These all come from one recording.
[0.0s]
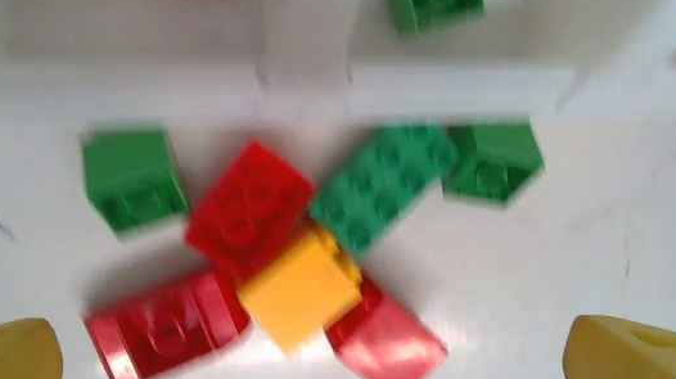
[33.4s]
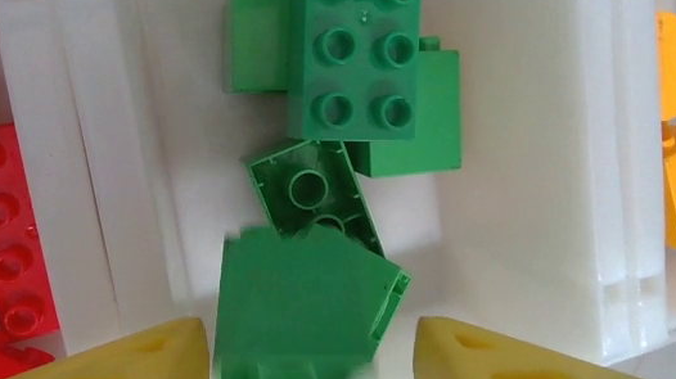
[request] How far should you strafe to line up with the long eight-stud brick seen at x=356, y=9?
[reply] right 0.5 inches
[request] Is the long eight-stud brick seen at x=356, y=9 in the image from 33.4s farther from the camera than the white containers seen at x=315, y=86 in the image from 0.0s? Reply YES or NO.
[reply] NO
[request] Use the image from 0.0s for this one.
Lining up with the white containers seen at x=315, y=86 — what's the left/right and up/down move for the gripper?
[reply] right 0.1 inches, up 0.7 inches
